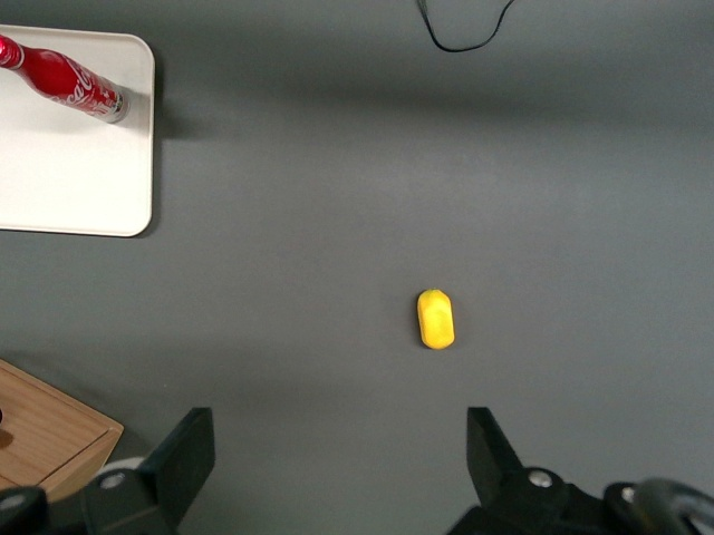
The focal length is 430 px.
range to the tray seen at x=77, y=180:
58.5 cm
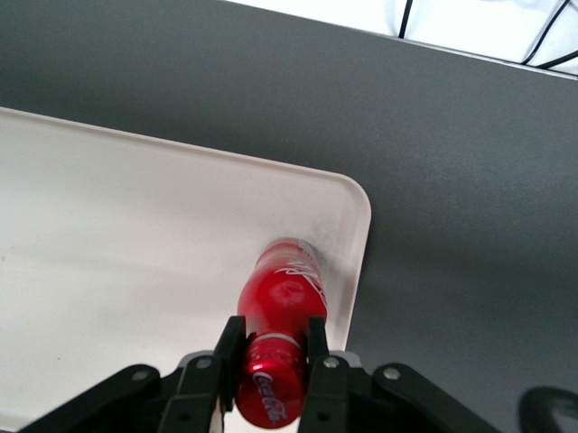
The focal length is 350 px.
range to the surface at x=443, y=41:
31.9 cm
